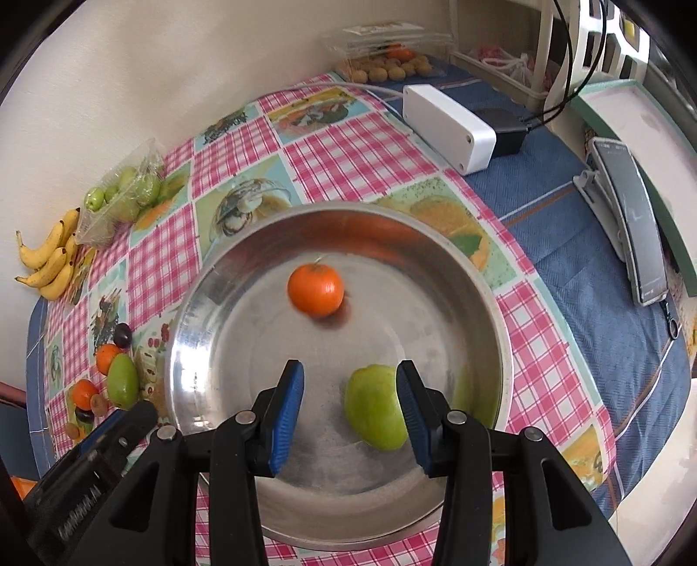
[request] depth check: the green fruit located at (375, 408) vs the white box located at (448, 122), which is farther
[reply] Seen from the camera, of the green fruit located at (375, 408) and the white box located at (448, 122) the further one is the white box.
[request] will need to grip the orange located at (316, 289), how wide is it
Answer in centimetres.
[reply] Edge to edge, the orange located at (316, 289) spans 3.8cm.
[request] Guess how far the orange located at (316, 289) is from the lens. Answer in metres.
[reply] Measured from the camera, the orange located at (316, 289) is 0.163m away.
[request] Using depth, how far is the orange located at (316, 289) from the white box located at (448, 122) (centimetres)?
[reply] The direct distance between the orange located at (316, 289) and the white box located at (448, 122) works out to 18.4cm.
